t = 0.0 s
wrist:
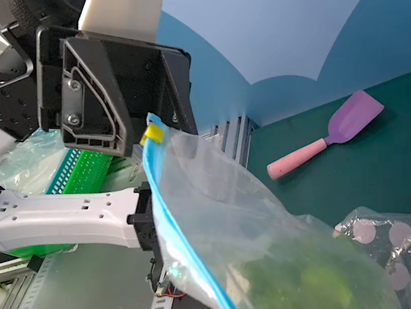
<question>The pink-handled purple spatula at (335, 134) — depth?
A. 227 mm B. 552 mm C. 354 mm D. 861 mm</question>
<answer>B</answer>
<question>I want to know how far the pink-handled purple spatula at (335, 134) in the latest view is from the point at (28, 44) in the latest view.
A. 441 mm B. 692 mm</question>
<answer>A</answer>
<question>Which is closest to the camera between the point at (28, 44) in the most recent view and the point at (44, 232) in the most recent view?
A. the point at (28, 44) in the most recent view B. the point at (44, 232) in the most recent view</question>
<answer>A</answer>
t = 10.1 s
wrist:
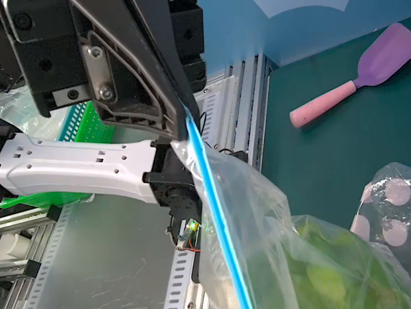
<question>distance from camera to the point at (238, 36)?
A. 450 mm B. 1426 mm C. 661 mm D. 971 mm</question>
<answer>C</answer>
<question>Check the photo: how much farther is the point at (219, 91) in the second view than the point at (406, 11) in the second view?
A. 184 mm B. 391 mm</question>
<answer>A</answer>
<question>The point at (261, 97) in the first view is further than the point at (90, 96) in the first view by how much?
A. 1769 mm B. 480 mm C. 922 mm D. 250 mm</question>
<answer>B</answer>
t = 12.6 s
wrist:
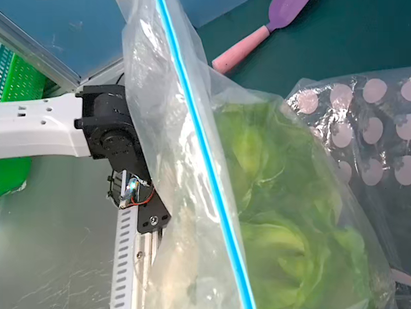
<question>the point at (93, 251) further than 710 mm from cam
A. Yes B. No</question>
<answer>B</answer>
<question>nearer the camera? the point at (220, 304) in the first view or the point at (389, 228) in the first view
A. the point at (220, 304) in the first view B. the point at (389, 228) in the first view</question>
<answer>A</answer>
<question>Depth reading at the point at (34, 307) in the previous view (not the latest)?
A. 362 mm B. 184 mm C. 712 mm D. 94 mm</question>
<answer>C</answer>
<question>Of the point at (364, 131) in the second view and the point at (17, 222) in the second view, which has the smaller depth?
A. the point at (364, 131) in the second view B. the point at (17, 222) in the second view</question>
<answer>A</answer>
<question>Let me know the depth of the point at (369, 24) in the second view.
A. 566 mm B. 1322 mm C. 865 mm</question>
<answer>A</answer>
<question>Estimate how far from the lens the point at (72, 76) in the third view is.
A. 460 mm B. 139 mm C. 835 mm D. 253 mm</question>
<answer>C</answer>
